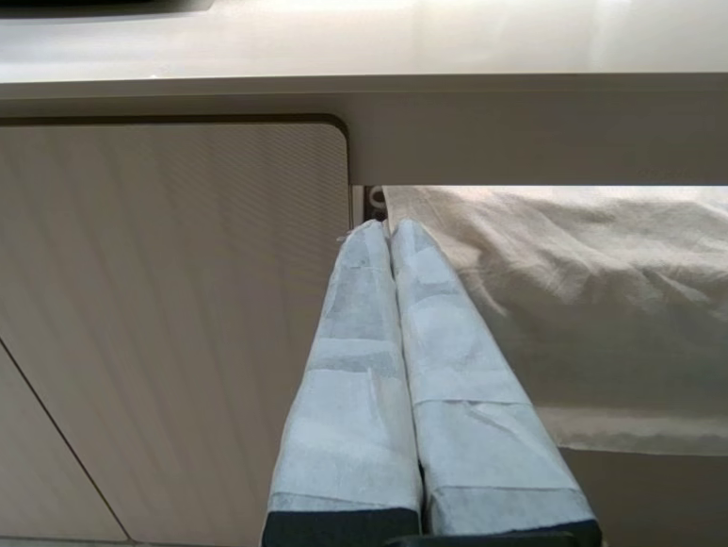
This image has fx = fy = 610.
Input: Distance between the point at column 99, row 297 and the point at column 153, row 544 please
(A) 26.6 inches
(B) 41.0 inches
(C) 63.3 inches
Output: A
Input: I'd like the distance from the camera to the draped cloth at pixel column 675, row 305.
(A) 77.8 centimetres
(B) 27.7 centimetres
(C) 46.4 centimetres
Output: A
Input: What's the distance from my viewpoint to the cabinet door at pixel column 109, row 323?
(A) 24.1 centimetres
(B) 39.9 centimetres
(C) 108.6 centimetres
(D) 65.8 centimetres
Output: D
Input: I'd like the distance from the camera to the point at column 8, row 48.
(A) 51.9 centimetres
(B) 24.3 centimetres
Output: A
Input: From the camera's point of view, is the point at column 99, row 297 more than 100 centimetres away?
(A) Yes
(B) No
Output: B
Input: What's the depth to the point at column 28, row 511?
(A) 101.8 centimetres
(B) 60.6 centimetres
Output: A
